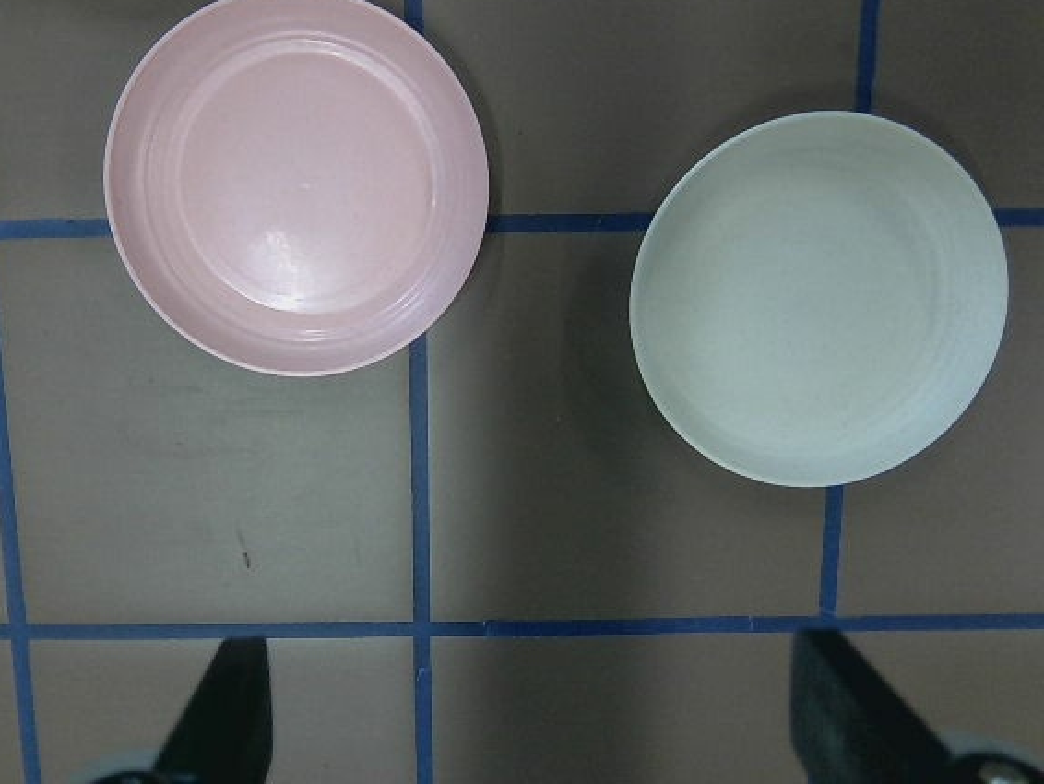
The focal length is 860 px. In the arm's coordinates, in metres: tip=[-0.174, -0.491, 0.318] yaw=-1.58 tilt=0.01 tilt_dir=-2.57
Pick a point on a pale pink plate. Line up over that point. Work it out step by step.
Pale pink plate: at (296, 155)
Spot straight below the gripper: (481, 375)
Offset right in the image ≈ -0.099 m
Offset up in the image ≈ 0.124 m
Image right, in the arm's axes = (cos(yaw), sin(yaw)) = (cos(-1.58), sin(-1.58)) = (-0.009, -1.000)
Image up, in the arm's axes = (-sin(yaw), cos(yaw)) = (1.000, -0.009)
Move = offset right × image right + offset up × image up = -0.099 × (-0.009, -1.000) + 0.124 × (1.000, -0.009) = (0.125, 0.098) m
Goal = tip + move = (-0.174, -0.491) + (0.125, 0.098) = (-0.049, -0.393) m
Length of the move = √(0.125² + 0.098²) = 0.159 m
Lined up before moving (within 0.02 m)? 0.159 ≥ 0.02, so no
